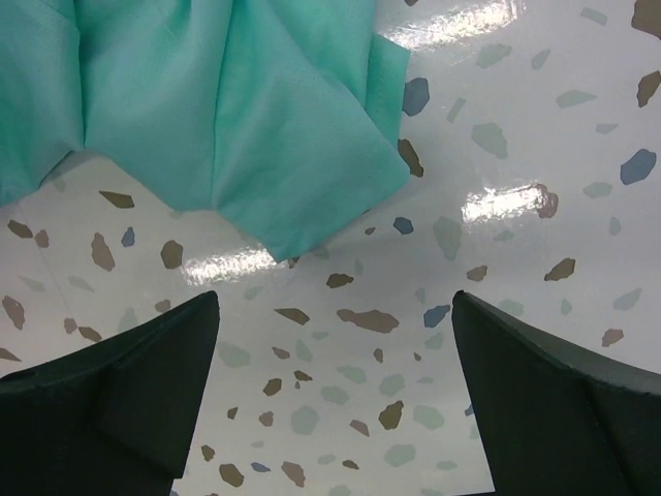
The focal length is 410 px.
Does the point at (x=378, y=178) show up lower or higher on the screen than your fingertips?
higher
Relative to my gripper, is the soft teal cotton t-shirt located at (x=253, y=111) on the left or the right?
left
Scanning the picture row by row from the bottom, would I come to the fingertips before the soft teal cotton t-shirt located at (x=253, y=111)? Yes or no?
yes
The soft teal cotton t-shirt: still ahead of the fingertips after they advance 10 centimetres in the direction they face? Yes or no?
no
